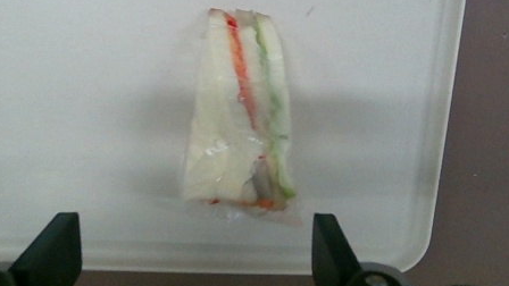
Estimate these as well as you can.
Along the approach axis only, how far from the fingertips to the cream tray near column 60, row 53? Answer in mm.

165 millimeters along the approach axis.

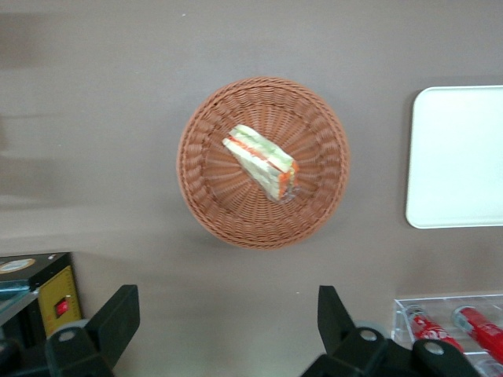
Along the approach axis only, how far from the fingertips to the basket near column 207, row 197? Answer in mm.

397 millimeters along the approach axis.

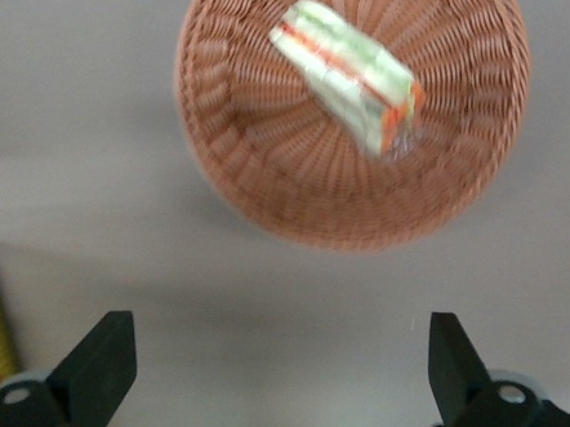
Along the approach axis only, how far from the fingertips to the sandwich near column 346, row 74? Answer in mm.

219 millimeters along the approach axis.

